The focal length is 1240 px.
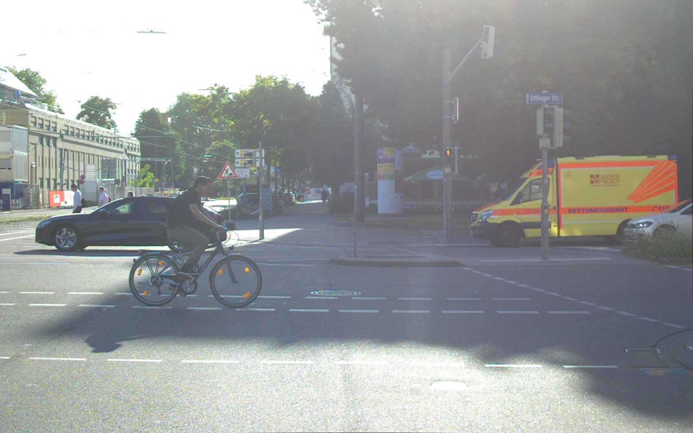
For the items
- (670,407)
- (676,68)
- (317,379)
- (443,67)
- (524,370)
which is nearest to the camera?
(670,407)

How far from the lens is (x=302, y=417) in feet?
28.7

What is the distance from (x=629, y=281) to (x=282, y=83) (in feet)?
184

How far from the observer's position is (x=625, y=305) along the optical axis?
17.6 m

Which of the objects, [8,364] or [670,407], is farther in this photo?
[8,364]

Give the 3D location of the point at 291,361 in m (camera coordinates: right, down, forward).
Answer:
(-0.50, 1.39, 11.63)

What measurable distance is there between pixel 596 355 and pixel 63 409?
5736mm

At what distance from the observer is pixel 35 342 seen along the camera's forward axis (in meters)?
12.6

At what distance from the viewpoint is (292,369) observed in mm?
11023

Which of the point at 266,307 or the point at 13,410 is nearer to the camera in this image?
the point at 13,410

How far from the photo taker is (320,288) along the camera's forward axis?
19761 millimetres

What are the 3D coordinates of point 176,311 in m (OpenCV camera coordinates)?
(-2.20, 1.29, 16.18)

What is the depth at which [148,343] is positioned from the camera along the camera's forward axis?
1280cm

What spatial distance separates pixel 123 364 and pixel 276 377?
1.53m

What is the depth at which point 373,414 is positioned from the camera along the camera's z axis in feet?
29.0

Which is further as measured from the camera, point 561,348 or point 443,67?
point 443,67

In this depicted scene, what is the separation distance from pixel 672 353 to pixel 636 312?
394cm

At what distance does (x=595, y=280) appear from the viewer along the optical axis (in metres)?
21.2

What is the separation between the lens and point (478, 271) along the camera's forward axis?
23.1 metres

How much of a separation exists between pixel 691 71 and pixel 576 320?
28682 mm

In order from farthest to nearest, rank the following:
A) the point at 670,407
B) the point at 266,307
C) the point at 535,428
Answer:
the point at 266,307 > the point at 670,407 > the point at 535,428

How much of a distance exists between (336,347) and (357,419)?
410 cm

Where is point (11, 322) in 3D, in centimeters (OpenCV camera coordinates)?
(-388, 128, 1442)
